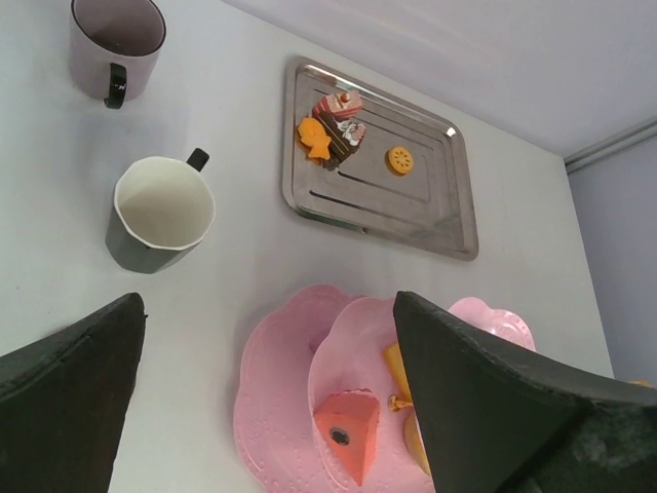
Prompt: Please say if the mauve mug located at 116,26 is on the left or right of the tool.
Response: left

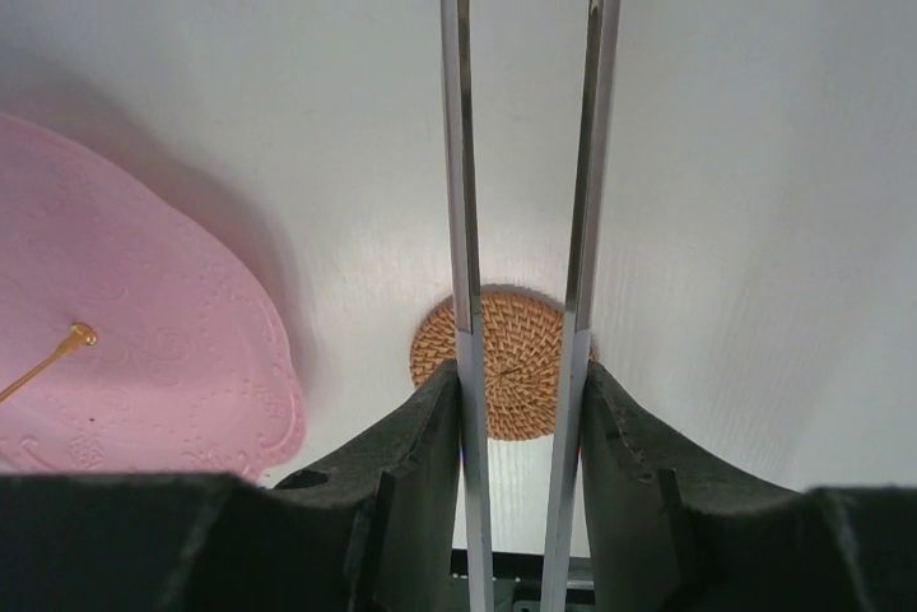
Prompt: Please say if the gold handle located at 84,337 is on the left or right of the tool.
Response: left

